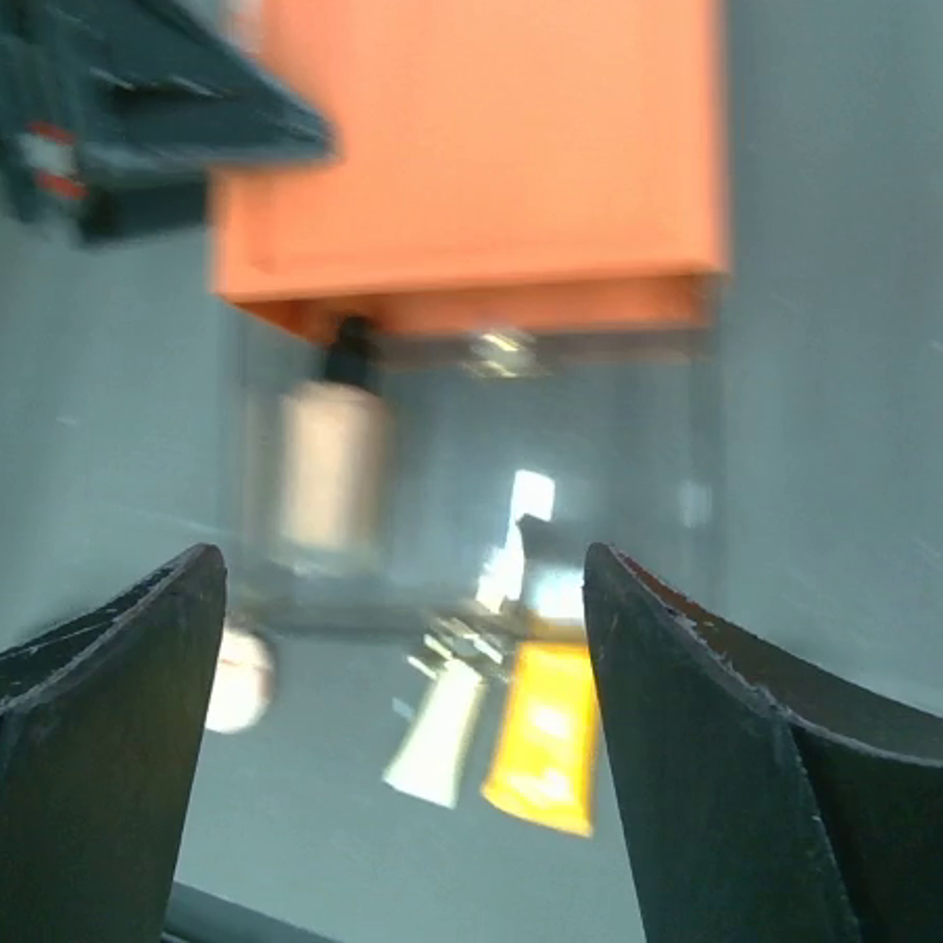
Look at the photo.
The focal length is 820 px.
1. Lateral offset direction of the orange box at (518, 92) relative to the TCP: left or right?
right
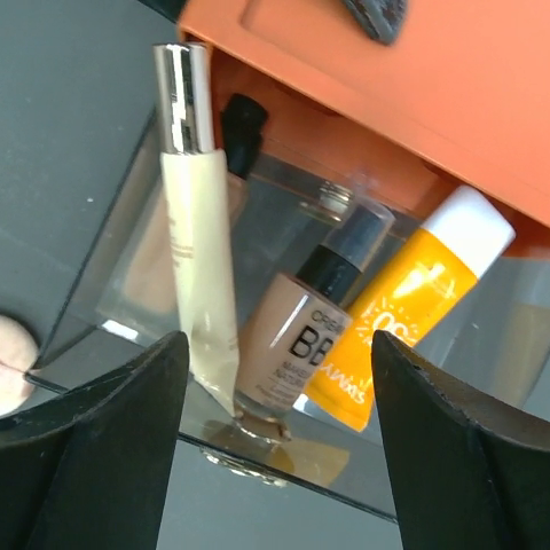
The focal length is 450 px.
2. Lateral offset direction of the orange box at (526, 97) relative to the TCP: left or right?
right
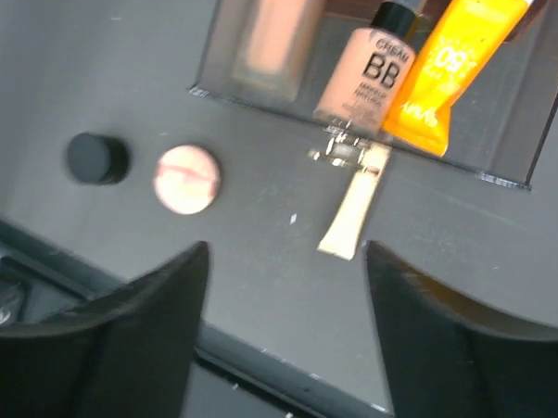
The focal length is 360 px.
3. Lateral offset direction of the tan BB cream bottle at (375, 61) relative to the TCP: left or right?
right
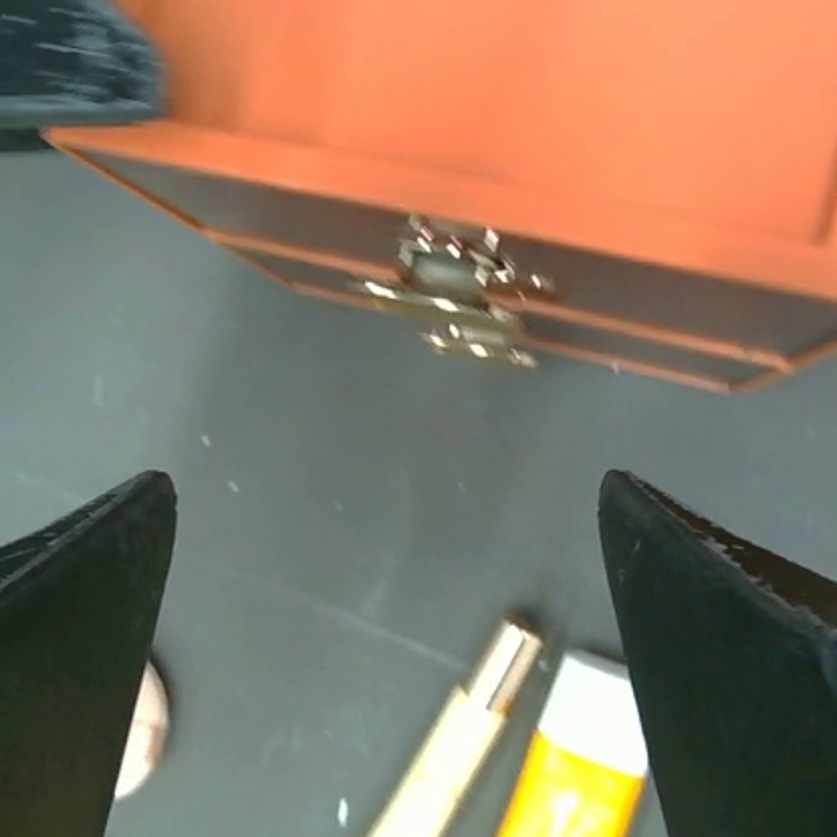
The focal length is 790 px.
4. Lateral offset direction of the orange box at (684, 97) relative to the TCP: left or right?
right
